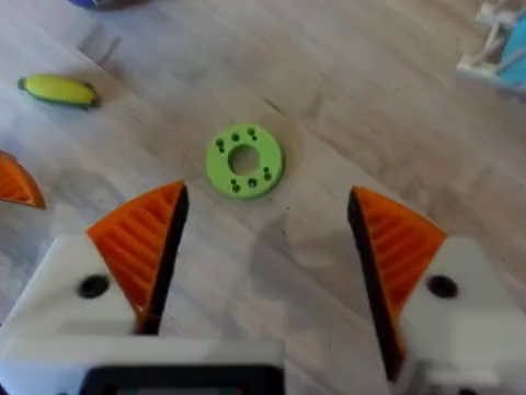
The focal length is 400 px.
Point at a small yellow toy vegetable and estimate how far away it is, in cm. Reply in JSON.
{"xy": [59, 90], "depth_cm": 48.6}
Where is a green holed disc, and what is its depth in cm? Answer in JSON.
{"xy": [244, 161], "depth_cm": 48.3}
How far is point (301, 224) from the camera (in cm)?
47.3
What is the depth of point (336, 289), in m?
0.46
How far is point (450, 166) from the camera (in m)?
0.47
